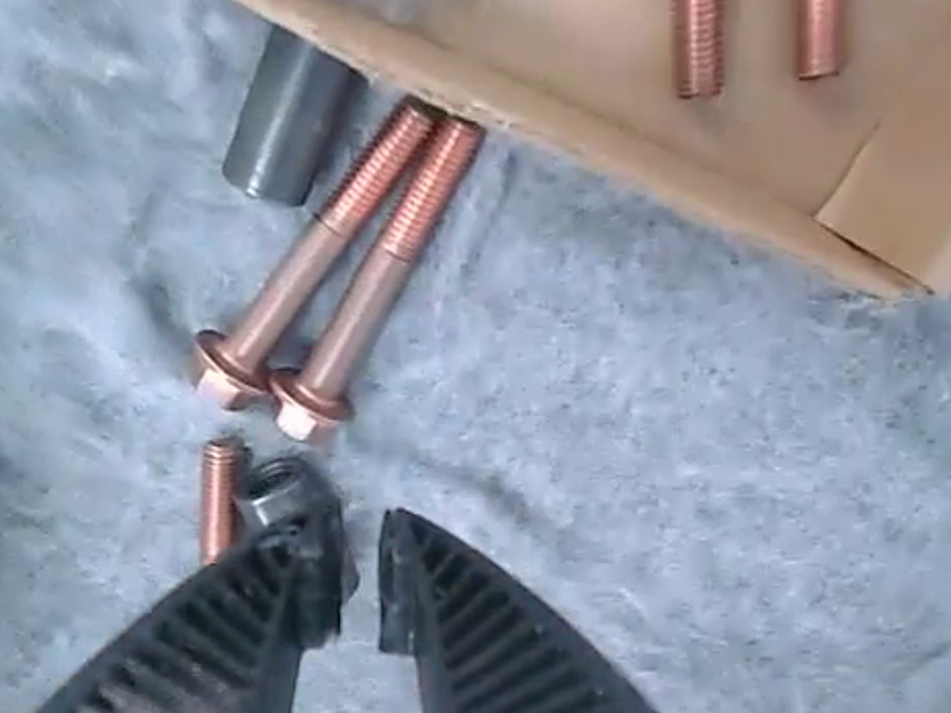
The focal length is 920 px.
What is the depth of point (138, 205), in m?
0.196
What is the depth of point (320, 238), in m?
0.190
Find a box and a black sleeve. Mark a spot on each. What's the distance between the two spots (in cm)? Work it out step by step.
Box: pixel (906, 201), depth ≈ 17.1 cm
Black sleeve: pixel (292, 117), depth ≈ 17.6 cm
Gap in the image plane ≈ 11.6 cm
Depth gap = 17.6 - 17.1 = 0.5 cm
Straight-line distance = √(gap in the image plane² + depth gap²) = √(11.6² + 0.5²) = 11.6 cm
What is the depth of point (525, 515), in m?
0.222
